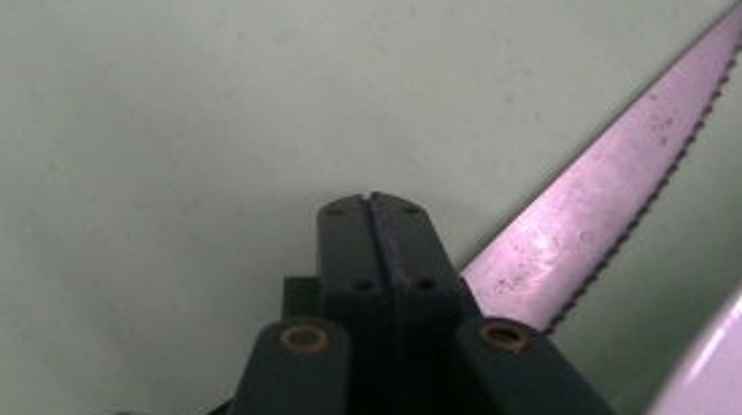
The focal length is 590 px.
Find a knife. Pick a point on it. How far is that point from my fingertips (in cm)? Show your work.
Where the fingertips would meet: at (358, 243), depth ≈ 11.2 cm
Knife: at (530, 276), depth ≈ 10.6 cm
Forward = object depth − fingertip depth = 10.6 − 11.2 = -0.6 cm
Right of the fingertips ≈ 3.1 cm
Down from the fingertips ≈ 0.6 cm
Total distance = √(forward² + right² + down²) = √((-0.6)² + 3.1² + 0.6²) = 3.2 cm
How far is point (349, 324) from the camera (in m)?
0.076
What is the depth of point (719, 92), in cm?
10.3
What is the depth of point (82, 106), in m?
0.119
